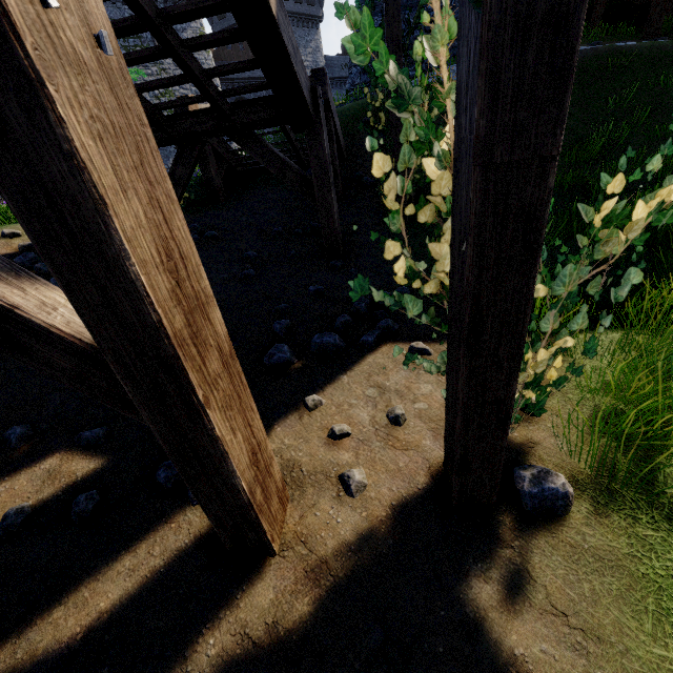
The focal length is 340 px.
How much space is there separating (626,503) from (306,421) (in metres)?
2.16

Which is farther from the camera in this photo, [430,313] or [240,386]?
[430,313]

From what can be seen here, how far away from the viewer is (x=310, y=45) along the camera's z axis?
150ft

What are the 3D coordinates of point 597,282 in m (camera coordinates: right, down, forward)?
(1.57, -0.33, 2.03)

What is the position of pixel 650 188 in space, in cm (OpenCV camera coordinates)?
(591, -278, 634)

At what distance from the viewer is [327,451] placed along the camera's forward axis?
256cm

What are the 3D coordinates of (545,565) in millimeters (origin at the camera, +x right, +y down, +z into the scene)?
(1120, 1227, 1806)

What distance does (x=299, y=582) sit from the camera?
184cm

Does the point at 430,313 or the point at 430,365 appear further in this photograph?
the point at 430,365

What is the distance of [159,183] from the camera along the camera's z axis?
1.16m

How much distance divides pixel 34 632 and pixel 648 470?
3621mm

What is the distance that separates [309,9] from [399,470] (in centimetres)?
6013

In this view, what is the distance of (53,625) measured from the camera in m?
1.74

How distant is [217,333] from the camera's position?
1.48m

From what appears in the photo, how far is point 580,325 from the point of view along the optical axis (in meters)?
2.10

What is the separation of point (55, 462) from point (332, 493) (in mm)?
2150

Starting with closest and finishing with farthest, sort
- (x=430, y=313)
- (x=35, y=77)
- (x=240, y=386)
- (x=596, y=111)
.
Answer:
(x=35, y=77) → (x=240, y=386) → (x=430, y=313) → (x=596, y=111)

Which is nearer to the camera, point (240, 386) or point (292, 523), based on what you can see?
point (240, 386)

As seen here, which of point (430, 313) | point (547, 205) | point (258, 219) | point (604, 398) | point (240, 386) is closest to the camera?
point (547, 205)

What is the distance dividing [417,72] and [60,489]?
330 centimetres

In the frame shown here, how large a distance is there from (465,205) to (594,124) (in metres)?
10.5

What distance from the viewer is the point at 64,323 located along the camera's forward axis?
136 cm

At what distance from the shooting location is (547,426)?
99.9 inches
